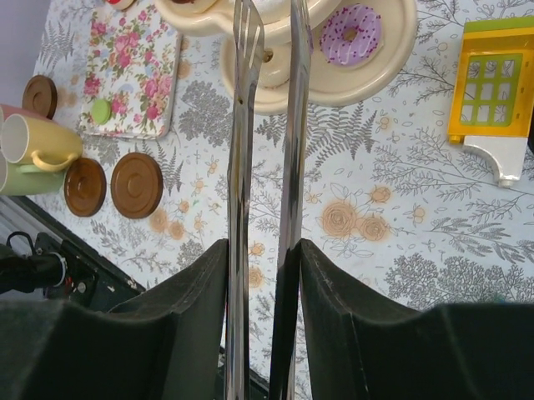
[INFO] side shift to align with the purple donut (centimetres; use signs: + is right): +9.3
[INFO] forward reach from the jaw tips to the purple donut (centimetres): 29.0
